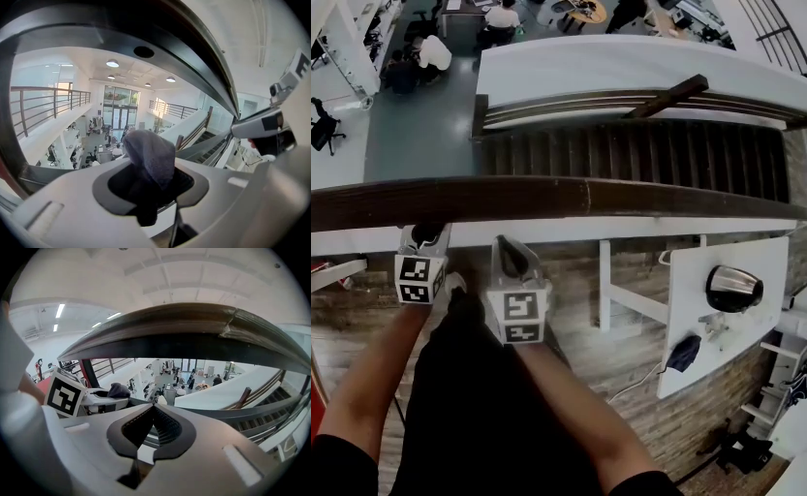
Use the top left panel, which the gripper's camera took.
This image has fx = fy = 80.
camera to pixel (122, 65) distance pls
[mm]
It's 4106 mm away.
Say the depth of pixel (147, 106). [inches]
That's 296.7 in.
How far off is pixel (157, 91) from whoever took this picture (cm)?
652.3 cm, roughly.
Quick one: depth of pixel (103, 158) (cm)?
Estimated at 303.4 cm.
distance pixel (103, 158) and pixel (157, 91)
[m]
It comes to 6.227 m.
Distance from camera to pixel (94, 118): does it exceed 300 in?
No
